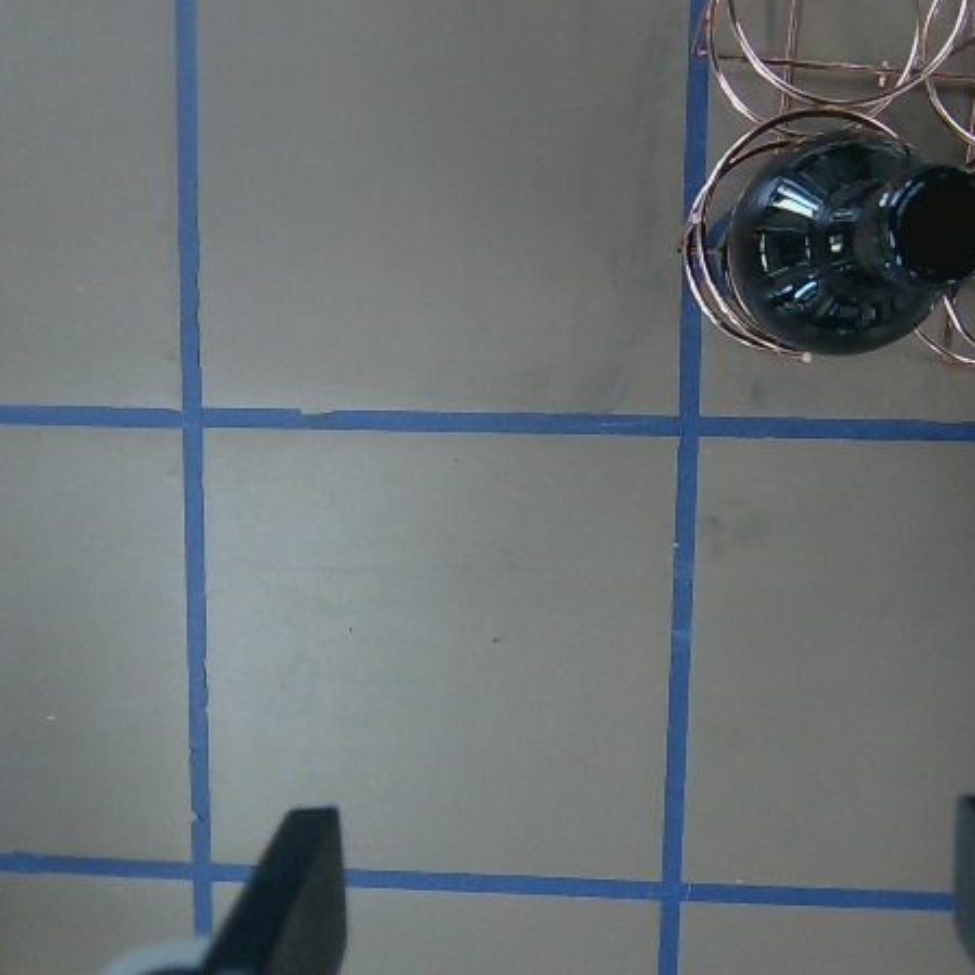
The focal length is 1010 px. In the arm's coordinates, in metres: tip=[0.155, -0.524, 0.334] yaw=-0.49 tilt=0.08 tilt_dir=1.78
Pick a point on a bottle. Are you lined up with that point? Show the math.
Bottle: pixel (850, 235)
Where the gripper would land: (627, 534)
Offset right in the picture ≈ 0.061 m
Offset up in the picture ≈ 0.109 m
Picture right, in the arm's axes = (cos(yaw), sin(yaw)) = (cos(-0.49), sin(-0.49)) = (0.882, -0.471)
Picture up, in the arm's axes = (-sin(yaw), cos(yaw)) = (0.471, 0.882)
Move = offset right * picture right + offset up * picture up = 0.061 * (0.882, -0.471) + 0.109 * (0.471, 0.882) = (0.105, 0.067) m
New position = tip + move = (0.155, -0.524) + (0.105, 0.067) = (0.260, -0.457) m
Length of the move = sqrt(0.105^2 + 0.067^2) = 0.125 m
Lined up (within 0.02 m)? 0.125 >= 0.02, so no
